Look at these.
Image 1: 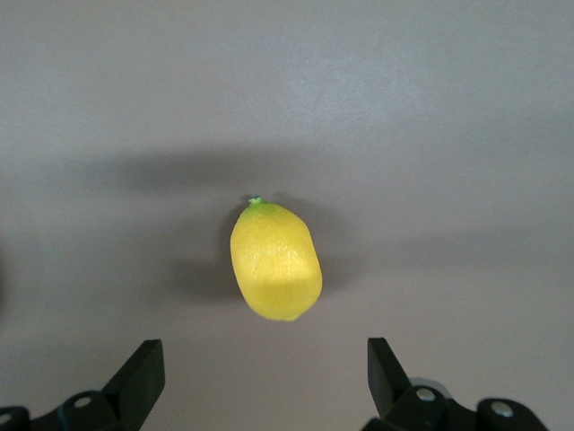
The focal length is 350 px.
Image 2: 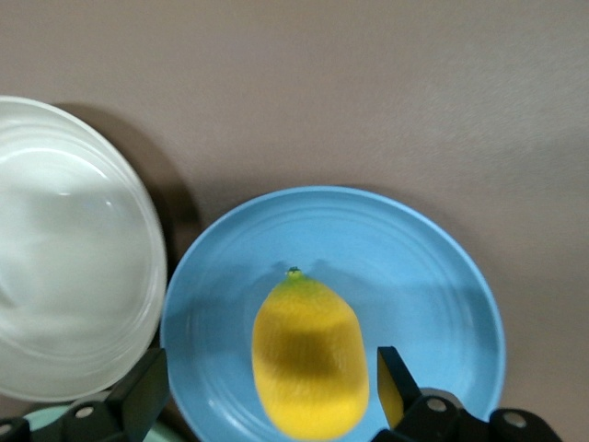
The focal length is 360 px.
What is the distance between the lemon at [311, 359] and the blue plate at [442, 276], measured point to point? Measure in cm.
9.1 centimetres
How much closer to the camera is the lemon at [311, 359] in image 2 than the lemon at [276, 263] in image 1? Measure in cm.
5.7 centimetres
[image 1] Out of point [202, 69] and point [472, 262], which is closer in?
Point [202, 69]
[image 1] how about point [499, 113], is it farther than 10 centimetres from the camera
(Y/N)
Y
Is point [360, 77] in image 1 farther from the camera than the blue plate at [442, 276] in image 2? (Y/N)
Y
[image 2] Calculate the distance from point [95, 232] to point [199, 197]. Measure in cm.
7.6 centimetres
